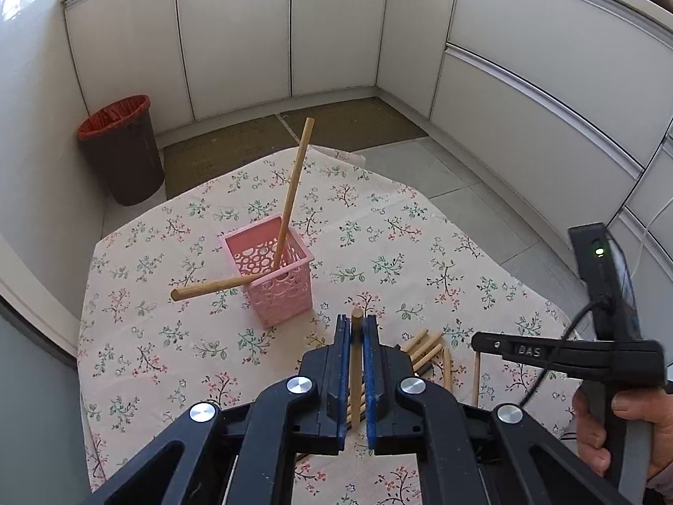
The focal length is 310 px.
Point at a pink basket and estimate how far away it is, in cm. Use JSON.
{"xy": [278, 296], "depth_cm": 32.2}
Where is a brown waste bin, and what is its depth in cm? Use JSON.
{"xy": [116, 138], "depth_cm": 64.0}
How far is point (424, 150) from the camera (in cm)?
111.7
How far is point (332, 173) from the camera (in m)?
0.544
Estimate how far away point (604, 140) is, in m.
0.536
